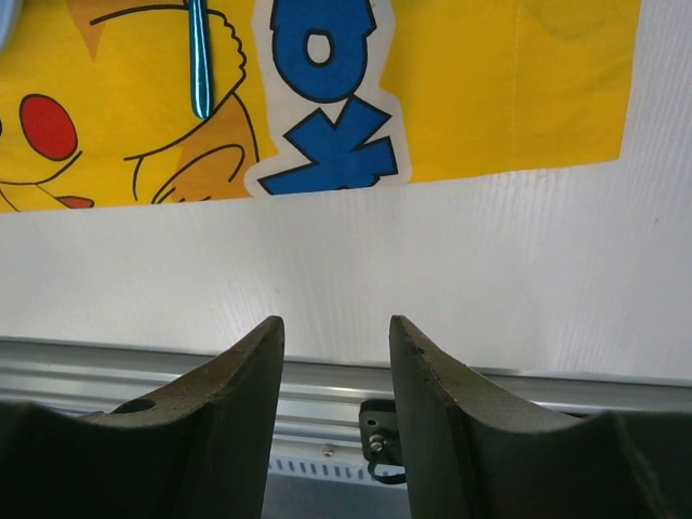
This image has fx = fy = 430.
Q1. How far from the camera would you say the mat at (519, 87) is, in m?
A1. Roughly 0.179 metres

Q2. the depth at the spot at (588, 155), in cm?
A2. Roughly 19.1 centimetres

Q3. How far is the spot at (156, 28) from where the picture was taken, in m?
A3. Roughly 0.189 metres

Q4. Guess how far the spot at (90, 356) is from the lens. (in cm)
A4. Roughly 35.0 centimetres

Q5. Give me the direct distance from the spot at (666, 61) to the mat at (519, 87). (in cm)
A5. Roughly 5.5 centimetres

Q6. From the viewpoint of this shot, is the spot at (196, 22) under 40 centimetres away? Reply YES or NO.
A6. YES

